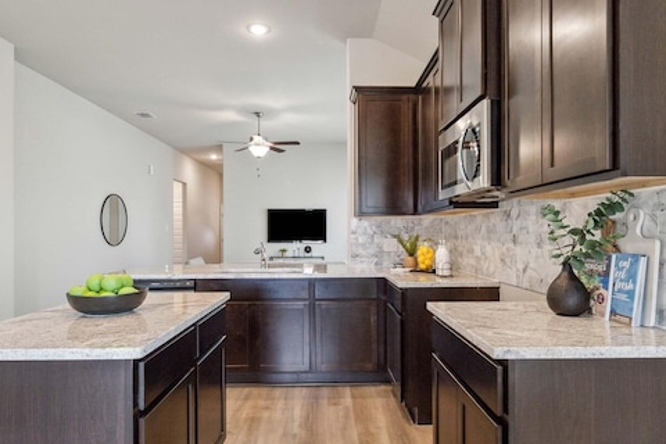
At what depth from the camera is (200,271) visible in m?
3.75

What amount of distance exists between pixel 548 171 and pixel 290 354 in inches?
101

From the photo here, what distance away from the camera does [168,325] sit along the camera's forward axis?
5.13ft

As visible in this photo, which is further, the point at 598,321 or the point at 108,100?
the point at 108,100

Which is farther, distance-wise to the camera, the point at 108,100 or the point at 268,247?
the point at 268,247

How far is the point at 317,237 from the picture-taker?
324 inches

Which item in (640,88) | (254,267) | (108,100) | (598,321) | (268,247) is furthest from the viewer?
(268,247)

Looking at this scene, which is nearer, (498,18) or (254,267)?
(498,18)

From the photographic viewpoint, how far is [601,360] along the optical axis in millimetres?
1240

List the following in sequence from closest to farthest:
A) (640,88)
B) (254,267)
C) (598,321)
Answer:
(640,88), (598,321), (254,267)

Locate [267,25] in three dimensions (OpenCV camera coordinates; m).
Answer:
(-0.55, -1.62, 3.94)

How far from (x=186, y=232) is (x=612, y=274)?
28.8 ft

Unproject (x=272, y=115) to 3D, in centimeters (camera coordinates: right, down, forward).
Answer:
(-86, -150, 666)

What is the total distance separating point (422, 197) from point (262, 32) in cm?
197

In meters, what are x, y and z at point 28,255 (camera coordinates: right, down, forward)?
(-3.03, 0.34, 4.53)

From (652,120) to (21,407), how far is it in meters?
1.88

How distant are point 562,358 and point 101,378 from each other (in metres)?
1.28

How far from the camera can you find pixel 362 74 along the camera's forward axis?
4.26 m

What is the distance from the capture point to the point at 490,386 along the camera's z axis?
1314 millimetres

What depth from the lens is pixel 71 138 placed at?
17.8 ft

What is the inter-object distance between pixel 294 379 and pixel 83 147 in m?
4.07

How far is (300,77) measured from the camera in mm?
5201

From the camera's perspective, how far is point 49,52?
14.3 ft
